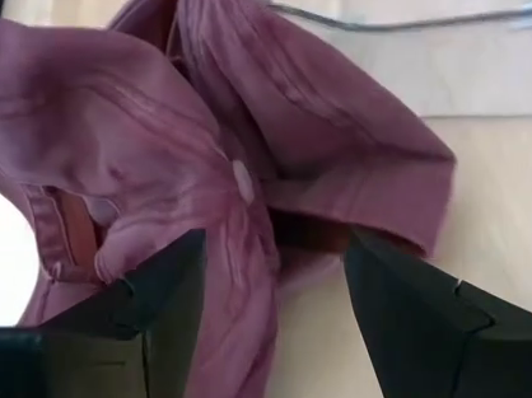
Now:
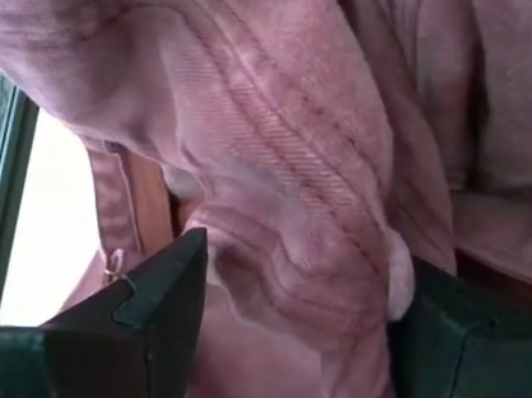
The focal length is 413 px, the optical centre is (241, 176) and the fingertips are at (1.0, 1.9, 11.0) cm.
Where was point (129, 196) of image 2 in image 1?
[62, 228]
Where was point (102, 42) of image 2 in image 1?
[47, 111]
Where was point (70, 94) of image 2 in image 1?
[23, 147]
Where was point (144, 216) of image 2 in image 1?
[75, 241]
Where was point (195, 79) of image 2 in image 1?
[108, 121]
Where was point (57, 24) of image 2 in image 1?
[21, 101]
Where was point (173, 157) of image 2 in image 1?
[96, 186]
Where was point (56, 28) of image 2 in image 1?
[20, 103]
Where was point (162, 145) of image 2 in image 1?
[87, 180]
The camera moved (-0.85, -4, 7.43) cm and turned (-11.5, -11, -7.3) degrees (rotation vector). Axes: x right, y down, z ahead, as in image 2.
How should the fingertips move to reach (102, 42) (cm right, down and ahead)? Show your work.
In image 1: (47, 111)
Lens distortion: small
Without the rotation = (47, 111) rotated by (11.5, 11, 7.3) degrees = (143, 10)
Disparity in x = 143 − 102 = 41 px
Pixels from centre = 143 − 241 = -98 px
Depth = (focal length × move right − pixels from centre × move ahead) / disparity = (413 × (-0.85) − (-98) × 7.43) / 41 = (-351.05 − (-728.14)) / 41 = 377.09 / 41 = 9.2 cm
Right of the camera = (x − centre x) × depth / focal length = (102 − 241) × 9.2 / 413 = -3.1 cm
Down from the camera = (y − centre y) × depth / focal length = (42 − 176) × 9.2 / 413 = -3.0 cm
Offset = (right, down, depth) − fingertips = (-3.1, -3.0, 9.2) − (1.0, 1.9, 11.0) = (-4.1, -4.9, -1.8) cm
Between the fingers? no
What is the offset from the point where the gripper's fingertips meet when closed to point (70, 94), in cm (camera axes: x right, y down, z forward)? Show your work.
In image 1: (23, 147)
Lens distortion: small
Without the rotation = (23, 147) rotated by (11.5, 11, 7.3) degrees = (120, 45)
Disparity in x = 120 − 70 = 50 px
Pixels from centre = 120 − 241 = -121 px
Depth = (focal length × move right − pixels from centre × move ahead) / disparity = (413 × (-0.85) − (-121) × 7.43) / 50 = (-351.05 − (-899.03)) / 50 = 547.98 / 50 = 11.0 cm
Right of the camera = (x − centre x) × depth / focal length = (70 − 241) × 11.0 / 413 = -4.6 cm
Down from the camera = (y − centre y) × depth / focal length = (94 − 176) × 11.0 / 413 = -2.2 cm
Offset = (right, down, depth) − fingertips = (-4.6, -2.2, 11.0) − (1.0, 1.9, 11.0) = (-5.6, -4.1, 0.0) cm
Between the fingers? no
